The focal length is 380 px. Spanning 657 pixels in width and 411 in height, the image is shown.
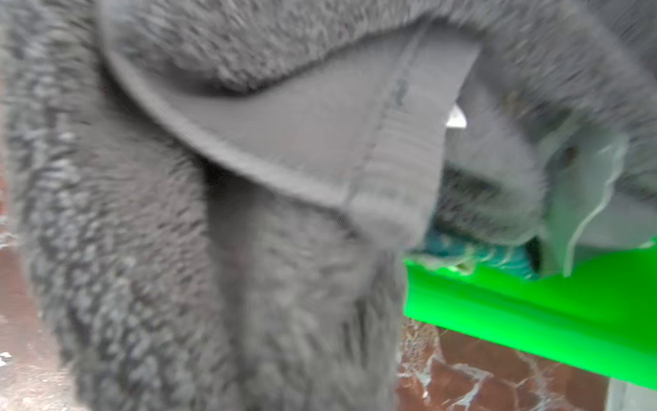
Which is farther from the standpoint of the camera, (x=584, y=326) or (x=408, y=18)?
(x=584, y=326)

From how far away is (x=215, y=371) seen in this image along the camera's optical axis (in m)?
0.068

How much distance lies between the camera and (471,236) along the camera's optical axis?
219 millimetres

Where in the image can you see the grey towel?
[201, 237]

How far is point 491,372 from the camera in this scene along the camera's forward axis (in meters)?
0.310

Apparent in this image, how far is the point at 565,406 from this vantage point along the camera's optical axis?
32.9 centimetres

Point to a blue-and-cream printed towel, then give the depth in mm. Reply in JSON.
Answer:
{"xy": [463, 251], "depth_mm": 223}

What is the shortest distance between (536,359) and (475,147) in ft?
0.686

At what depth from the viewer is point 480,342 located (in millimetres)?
307

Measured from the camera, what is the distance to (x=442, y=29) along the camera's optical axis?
11.5 centimetres

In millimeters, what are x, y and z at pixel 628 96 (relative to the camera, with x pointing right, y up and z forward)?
(98, 36, 158)

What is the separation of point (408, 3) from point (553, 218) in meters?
0.145

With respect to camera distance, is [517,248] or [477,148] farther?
[517,248]

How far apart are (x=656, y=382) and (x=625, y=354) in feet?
0.060

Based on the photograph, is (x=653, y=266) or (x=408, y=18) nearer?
(x=408, y=18)

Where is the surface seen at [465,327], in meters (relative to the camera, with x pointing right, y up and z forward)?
(0.053, -0.046, 0.184)

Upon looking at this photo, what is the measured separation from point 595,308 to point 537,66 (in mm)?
171

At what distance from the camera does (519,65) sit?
13.8 centimetres

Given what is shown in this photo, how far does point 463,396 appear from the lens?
11.91 inches
